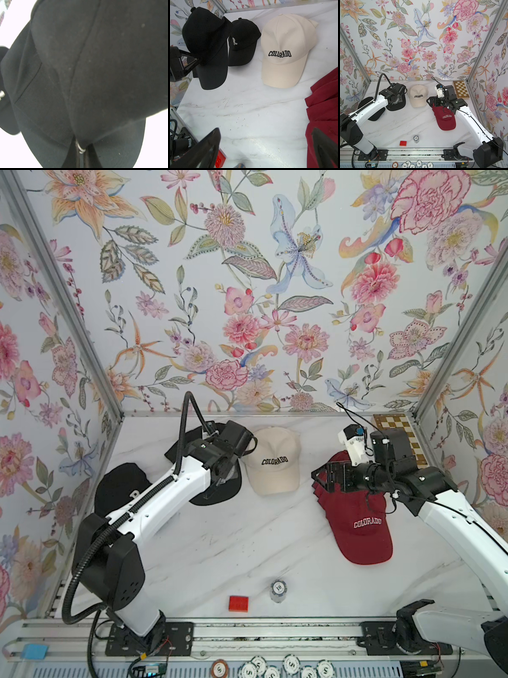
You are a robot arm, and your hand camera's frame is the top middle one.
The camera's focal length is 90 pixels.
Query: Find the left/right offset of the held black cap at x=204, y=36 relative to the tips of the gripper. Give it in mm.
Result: 169 millimetres left
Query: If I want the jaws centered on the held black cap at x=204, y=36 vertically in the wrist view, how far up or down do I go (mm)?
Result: 73 millimetres up
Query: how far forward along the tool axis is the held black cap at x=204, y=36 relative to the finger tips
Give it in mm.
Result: Around 214 millimetres
